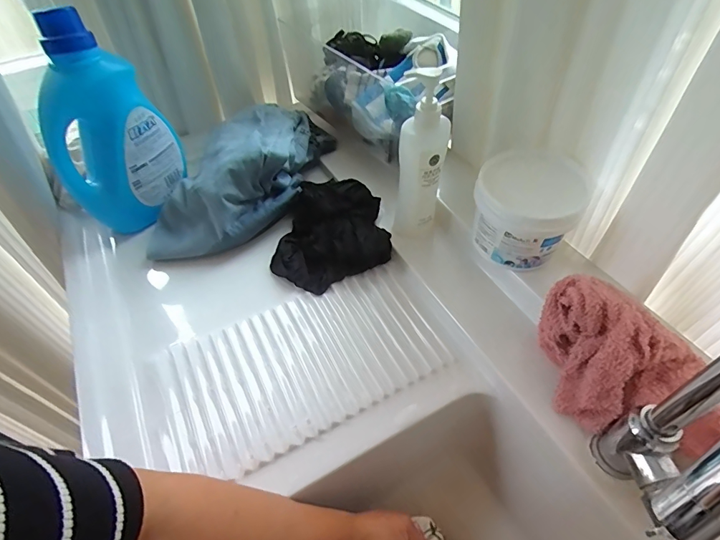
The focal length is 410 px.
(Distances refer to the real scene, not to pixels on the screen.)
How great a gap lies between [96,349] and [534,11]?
38.36 inches

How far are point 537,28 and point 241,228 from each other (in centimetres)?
44.9

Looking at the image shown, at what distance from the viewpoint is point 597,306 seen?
0.413 metres

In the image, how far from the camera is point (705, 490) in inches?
6.47

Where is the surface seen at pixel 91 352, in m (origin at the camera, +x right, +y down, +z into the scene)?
(-0.572, 0.175, 0.880)

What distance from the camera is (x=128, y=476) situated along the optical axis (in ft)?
1.007

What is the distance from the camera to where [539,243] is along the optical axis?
0.483 meters

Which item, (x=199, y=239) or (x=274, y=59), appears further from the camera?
(x=274, y=59)

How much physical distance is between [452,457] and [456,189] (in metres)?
0.445

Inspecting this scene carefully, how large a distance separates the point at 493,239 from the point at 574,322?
0.134m

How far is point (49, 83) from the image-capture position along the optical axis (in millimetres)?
541

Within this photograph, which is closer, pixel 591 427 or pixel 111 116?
pixel 591 427

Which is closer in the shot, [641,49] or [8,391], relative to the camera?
[641,49]

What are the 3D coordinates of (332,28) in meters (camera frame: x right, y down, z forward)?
(-0.055, -0.476, 0.813)

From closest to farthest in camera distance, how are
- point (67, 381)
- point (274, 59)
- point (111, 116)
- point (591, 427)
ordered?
point (591, 427) < point (111, 116) < point (274, 59) < point (67, 381)

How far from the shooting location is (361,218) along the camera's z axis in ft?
2.000

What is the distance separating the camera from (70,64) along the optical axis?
507mm

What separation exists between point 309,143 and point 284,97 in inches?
7.71

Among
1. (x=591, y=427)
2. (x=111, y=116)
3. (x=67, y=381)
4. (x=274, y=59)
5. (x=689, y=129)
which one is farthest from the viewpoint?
(x=67, y=381)

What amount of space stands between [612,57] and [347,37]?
0.491 meters

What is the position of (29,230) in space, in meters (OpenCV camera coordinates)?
(-0.529, -0.063, 0.661)

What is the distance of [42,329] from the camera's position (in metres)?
0.838

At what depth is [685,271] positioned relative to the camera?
1.603ft
